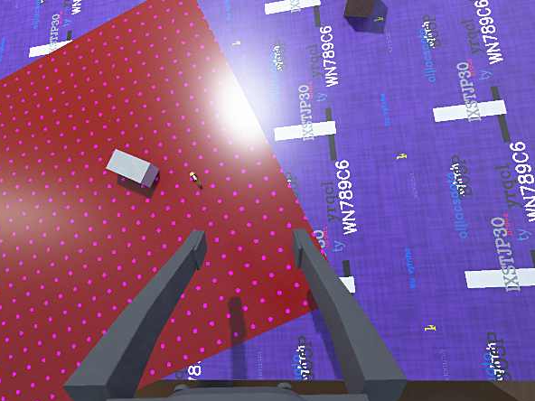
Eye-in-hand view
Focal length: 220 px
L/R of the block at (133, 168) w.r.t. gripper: left
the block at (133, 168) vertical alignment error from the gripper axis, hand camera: up by 0.035 metres
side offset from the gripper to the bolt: left by 0.069 metres
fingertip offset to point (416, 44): right by 0.197 metres, up by 0.168 metres, forward by 0.166 metres
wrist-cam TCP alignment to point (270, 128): right by 0.023 metres, up by 0.077 metres
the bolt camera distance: 0.272 metres
